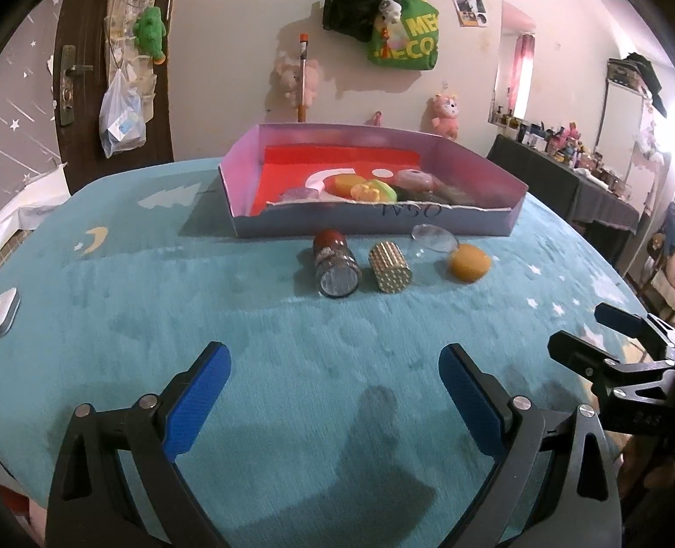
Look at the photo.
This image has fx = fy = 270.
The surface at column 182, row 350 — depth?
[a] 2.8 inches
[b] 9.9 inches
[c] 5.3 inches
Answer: c
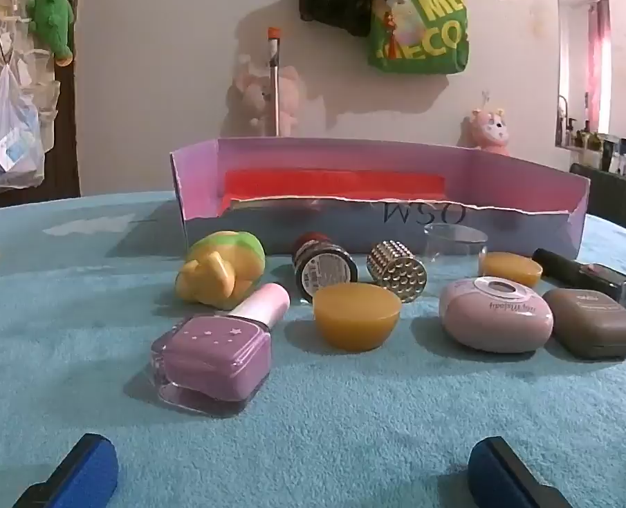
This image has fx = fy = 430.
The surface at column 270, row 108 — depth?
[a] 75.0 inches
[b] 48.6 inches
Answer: b
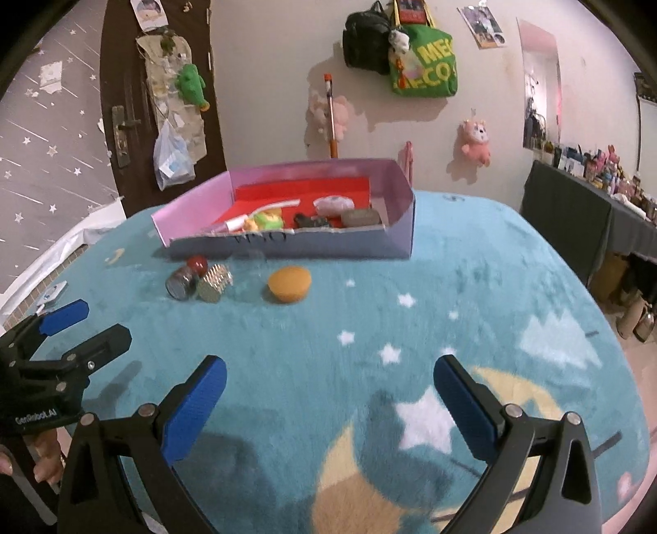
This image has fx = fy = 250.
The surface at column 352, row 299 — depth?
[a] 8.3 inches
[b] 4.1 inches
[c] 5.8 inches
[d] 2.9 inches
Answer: a
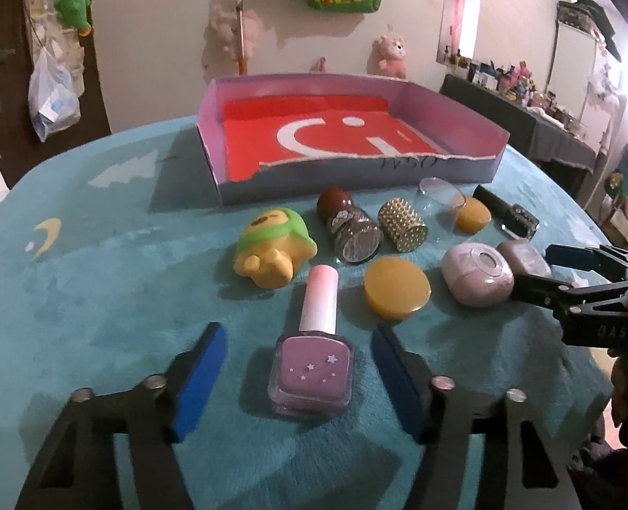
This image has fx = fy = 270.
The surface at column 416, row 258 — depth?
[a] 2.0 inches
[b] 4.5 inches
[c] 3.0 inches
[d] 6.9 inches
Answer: d
